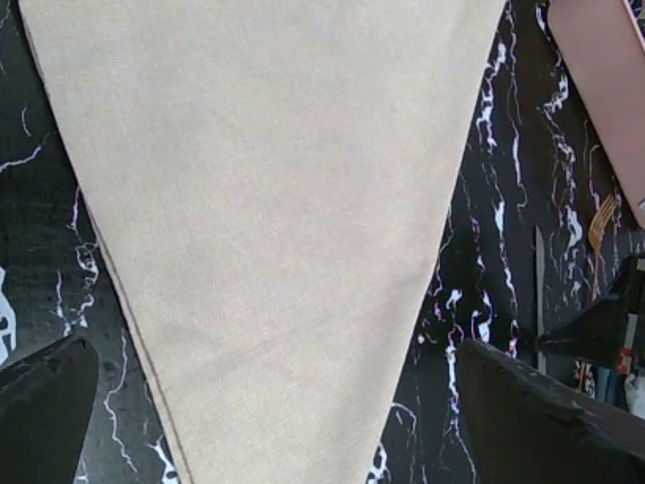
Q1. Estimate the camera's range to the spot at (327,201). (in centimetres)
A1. 44.7 centimetres.

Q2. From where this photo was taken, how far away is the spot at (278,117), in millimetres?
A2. 429 millimetres.

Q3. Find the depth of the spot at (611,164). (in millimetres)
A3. 708 millimetres.

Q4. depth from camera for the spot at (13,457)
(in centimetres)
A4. 9.7 centimetres.

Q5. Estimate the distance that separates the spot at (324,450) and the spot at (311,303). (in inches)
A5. 4.0 inches.

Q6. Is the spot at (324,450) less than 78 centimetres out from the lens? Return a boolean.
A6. True

